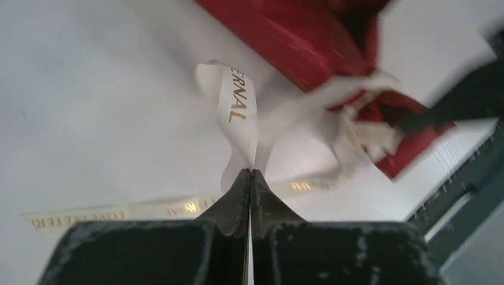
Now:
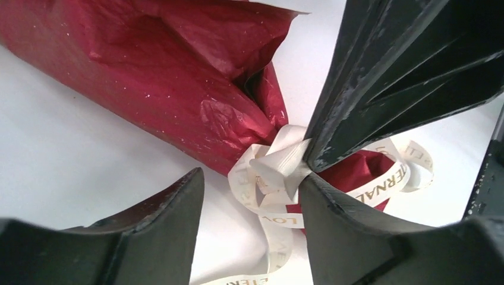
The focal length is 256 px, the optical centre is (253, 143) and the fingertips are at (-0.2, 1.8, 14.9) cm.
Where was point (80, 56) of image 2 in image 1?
[249, 10]
